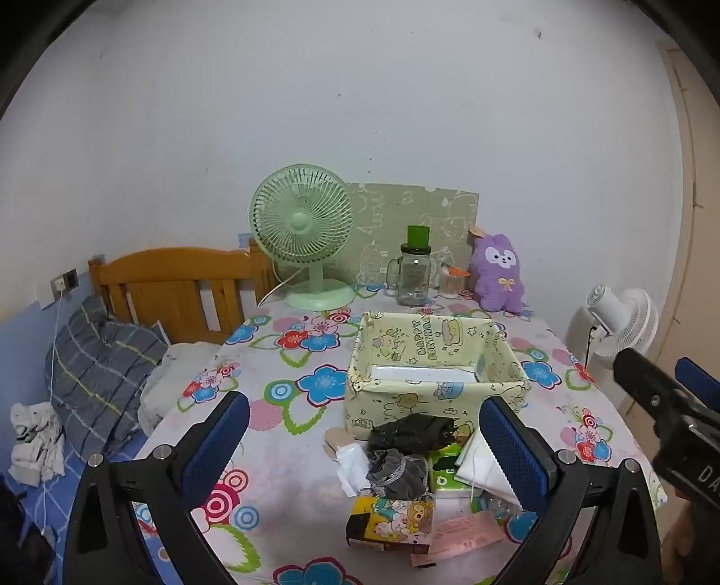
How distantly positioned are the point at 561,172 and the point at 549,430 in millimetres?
739

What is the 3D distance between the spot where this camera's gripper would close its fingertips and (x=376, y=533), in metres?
0.153

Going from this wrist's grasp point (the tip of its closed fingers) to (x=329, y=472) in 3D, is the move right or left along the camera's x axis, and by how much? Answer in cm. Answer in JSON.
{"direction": "left", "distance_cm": 3.6}

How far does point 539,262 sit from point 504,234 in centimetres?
15.6

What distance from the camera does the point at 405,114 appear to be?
0.577 meters

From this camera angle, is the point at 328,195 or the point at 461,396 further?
the point at 328,195

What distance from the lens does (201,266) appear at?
75.0 centimetres

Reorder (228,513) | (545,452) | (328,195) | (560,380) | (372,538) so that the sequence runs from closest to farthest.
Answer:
(545,452)
(372,538)
(228,513)
(560,380)
(328,195)

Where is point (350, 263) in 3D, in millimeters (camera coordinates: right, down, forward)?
(-35, -142, 765)

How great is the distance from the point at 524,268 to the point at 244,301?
0.874 metres

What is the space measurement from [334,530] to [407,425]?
0.412 feet

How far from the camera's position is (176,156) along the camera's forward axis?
24.47 inches

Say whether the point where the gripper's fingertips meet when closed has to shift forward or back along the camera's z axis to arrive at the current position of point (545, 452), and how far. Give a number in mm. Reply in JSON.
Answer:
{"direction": "back", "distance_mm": 66}

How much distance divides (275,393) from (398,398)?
0.198 metres

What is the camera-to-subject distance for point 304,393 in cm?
37.7

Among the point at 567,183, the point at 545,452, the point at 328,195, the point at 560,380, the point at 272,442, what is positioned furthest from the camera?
the point at 567,183

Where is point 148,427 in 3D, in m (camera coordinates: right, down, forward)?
(-0.571, 0.302, 0.527)

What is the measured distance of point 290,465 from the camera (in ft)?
0.877

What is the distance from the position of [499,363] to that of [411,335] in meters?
0.133

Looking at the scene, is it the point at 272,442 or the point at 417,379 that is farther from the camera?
the point at 417,379

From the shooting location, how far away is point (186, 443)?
67mm

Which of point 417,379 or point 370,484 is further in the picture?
point 417,379

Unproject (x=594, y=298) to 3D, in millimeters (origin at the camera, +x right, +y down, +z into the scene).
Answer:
(705, -50, 623)

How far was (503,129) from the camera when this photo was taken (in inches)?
22.20

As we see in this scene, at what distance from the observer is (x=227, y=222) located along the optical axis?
28.30 inches

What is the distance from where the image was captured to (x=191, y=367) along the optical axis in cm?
54.7

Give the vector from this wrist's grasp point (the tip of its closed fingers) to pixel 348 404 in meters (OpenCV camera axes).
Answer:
(-0.014, 0.058, 0.144)
